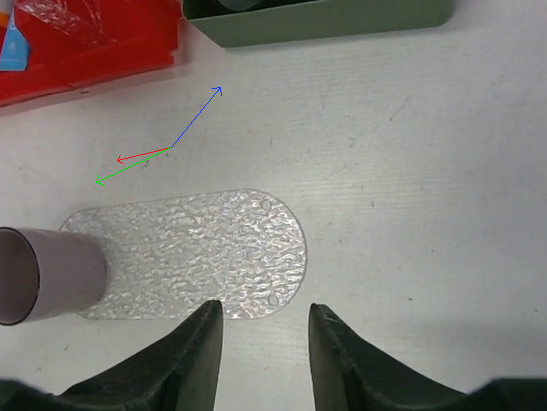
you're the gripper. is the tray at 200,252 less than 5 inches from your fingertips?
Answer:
No
